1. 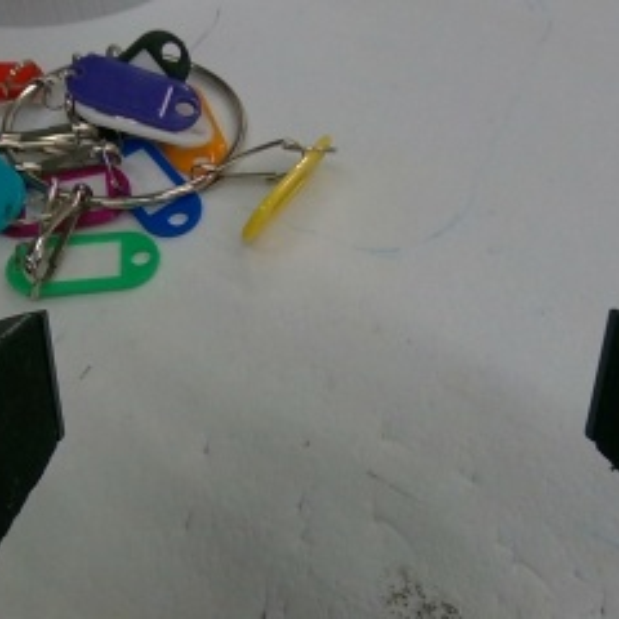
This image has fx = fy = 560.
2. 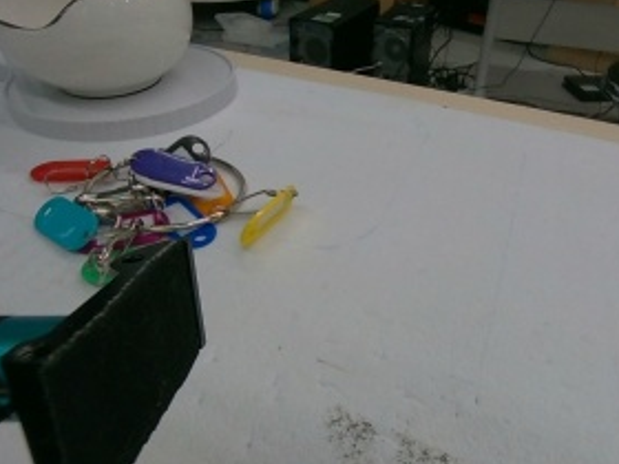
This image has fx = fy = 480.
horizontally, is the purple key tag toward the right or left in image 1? left
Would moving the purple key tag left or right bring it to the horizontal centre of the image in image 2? right
